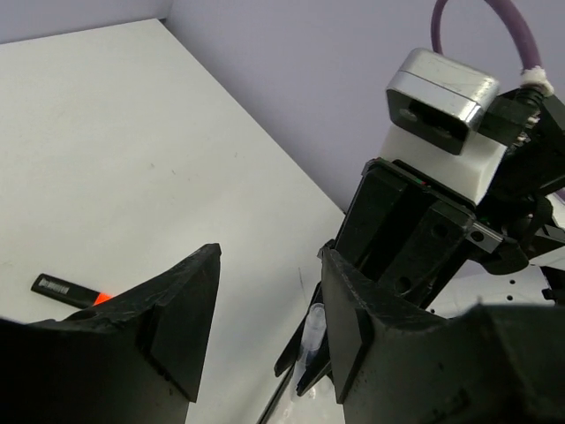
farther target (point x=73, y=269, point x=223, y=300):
point x=223, y=300
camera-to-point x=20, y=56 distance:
56 centimeters
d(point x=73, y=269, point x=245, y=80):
56 centimeters
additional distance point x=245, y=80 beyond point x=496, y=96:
67 centimeters
